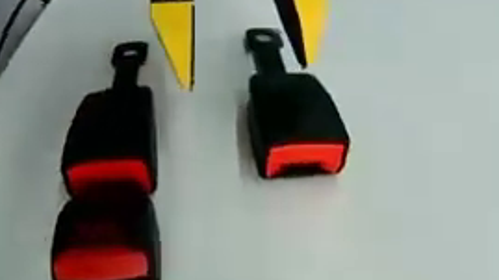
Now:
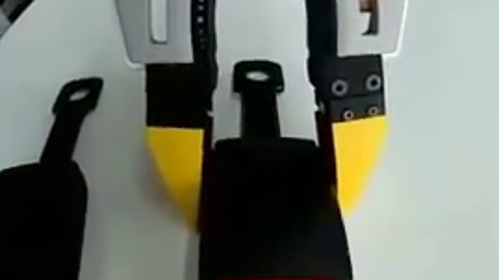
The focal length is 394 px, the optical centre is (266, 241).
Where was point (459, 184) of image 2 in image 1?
[405, 111]
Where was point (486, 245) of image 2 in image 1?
[427, 147]
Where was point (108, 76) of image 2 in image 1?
[148, 41]
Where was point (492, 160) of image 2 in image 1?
[429, 98]
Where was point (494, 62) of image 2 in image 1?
[433, 36]
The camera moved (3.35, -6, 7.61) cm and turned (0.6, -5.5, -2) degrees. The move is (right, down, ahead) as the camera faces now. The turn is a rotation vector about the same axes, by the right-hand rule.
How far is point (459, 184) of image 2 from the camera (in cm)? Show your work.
Match in image 1: (405, 111)
Lens distortion: too large to triangulate
Depth ≈ 18.0 cm
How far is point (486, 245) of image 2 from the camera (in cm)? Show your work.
Match in image 1: (427, 147)
Lens distortion: too large to triangulate
Depth ≈ 16.5 cm
